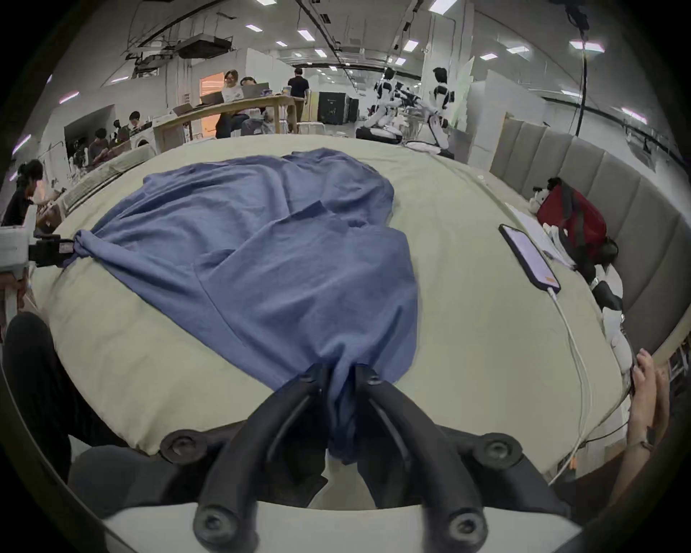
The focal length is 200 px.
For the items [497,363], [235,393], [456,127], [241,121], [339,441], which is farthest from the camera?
[456,127]

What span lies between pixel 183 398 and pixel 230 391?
0.124 feet

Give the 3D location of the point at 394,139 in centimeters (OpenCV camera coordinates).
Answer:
(84.4, -235.0, 295.1)

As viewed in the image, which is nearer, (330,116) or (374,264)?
(374,264)

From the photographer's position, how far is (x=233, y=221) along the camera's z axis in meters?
0.21

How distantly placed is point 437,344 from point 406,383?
0.138ft

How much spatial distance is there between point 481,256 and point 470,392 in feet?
0.63

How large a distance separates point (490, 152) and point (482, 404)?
3.32m

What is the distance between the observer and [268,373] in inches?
4.35

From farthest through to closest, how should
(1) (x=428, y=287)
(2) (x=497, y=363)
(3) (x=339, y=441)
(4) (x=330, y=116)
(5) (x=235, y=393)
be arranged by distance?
(4) (x=330, y=116), (1) (x=428, y=287), (2) (x=497, y=363), (5) (x=235, y=393), (3) (x=339, y=441)

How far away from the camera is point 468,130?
2.20 metres

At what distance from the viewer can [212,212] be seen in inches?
9.12

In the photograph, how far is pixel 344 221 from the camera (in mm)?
223

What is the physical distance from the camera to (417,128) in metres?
2.75

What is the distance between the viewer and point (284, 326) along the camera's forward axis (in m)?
0.13

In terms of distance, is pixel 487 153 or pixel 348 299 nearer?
pixel 348 299

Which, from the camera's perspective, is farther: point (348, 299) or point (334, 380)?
point (348, 299)

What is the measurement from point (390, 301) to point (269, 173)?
31.6 centimetres

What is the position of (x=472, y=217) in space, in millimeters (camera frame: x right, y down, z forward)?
(233, -109, 323)

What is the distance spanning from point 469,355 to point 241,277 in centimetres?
19.7

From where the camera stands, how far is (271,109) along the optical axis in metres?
1.92

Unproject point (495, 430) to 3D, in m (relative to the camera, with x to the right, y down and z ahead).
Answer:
(0.109, 0.112, 0.095)

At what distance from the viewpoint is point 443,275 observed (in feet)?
0.66
